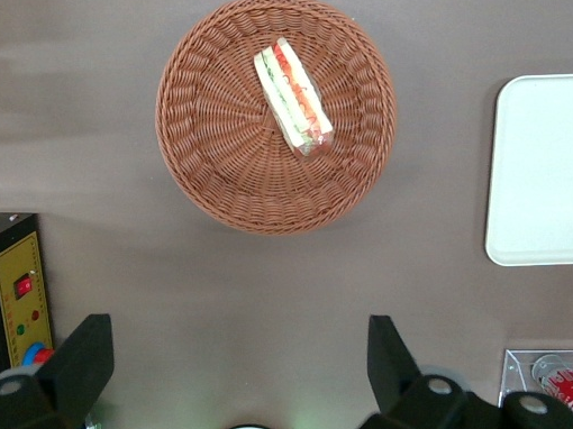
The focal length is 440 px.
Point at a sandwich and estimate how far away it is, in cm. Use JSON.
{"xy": [294, 98], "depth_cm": 47.9}
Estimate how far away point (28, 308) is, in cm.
60.1
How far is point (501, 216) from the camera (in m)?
0.610
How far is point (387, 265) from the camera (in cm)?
63.4
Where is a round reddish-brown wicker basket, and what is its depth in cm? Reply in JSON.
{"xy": [218, 143], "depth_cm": 58.4}
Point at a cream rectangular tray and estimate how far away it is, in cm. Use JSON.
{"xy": [565, 171], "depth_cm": 59.3}
